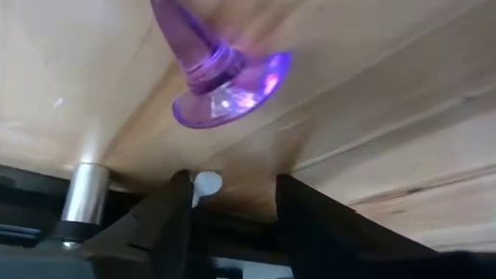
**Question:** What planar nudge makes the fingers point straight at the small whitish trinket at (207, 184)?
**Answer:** Left: 1 centimeter, up: 0 centimeters.

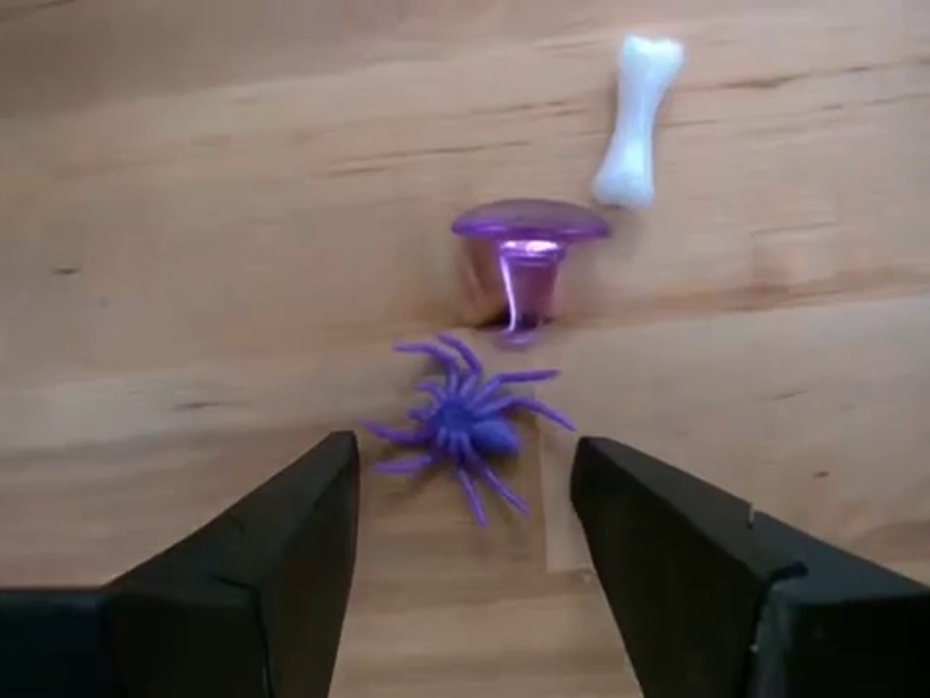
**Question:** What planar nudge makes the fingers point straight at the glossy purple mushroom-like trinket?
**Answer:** Right: 1 centimeter, up: 4 centimeters.

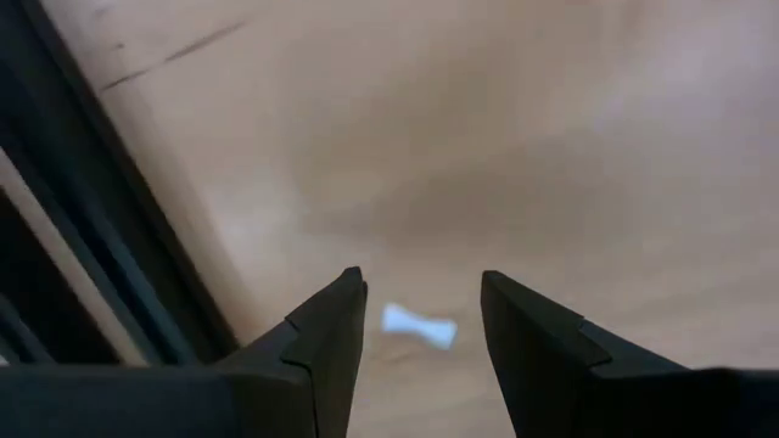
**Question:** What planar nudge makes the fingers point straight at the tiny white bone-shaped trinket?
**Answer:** Left: 0 centimeters, down: 2 centimeters.

